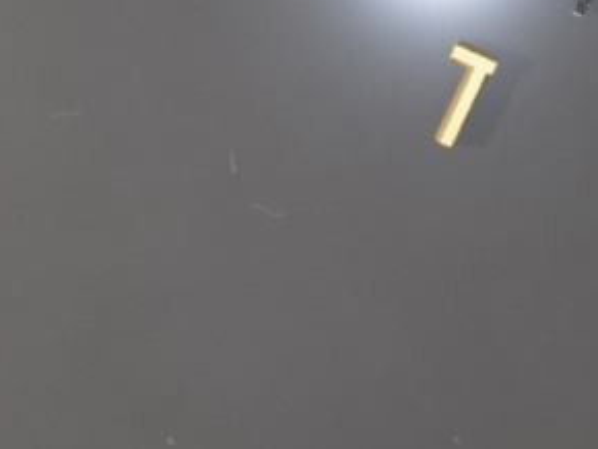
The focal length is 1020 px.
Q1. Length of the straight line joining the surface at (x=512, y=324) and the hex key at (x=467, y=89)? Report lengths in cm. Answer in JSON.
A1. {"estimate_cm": 10.4}

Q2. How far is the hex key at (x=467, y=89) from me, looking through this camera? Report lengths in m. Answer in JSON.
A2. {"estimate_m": 0.382}

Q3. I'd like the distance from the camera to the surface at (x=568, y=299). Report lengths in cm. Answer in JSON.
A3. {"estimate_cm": 41.3}

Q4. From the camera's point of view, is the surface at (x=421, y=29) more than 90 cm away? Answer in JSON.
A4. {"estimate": false}

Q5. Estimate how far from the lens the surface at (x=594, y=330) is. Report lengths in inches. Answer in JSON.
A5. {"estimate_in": 16.4}

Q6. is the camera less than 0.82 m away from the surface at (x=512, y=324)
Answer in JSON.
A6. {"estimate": true}

